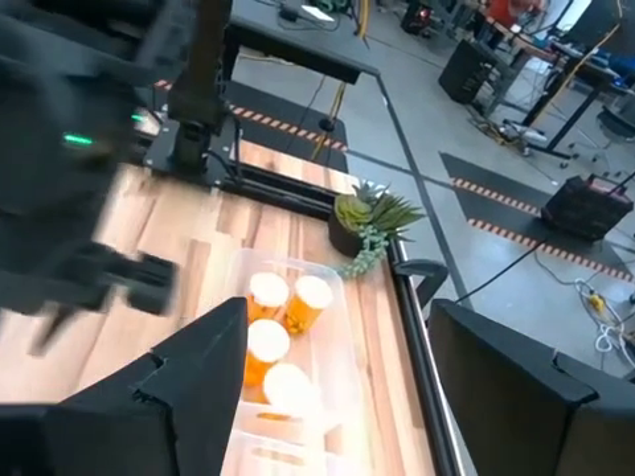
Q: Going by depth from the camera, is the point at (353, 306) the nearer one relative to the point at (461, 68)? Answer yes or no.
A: Yes.
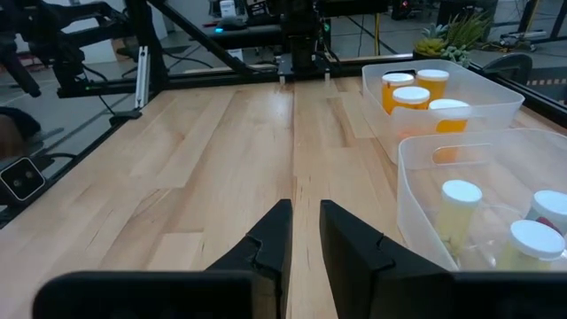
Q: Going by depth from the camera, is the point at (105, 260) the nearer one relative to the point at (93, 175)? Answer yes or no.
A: Yes.
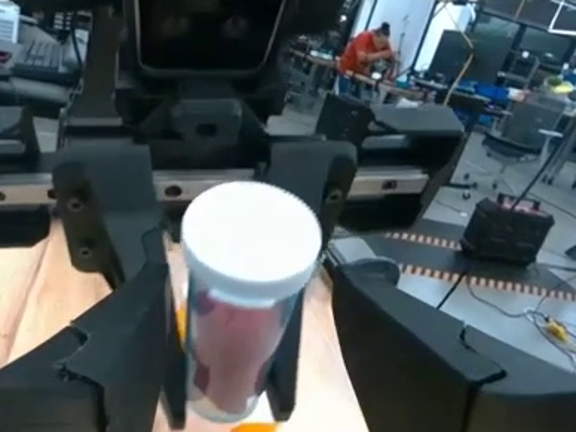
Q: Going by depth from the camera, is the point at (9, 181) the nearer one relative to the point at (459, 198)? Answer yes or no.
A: Yes.
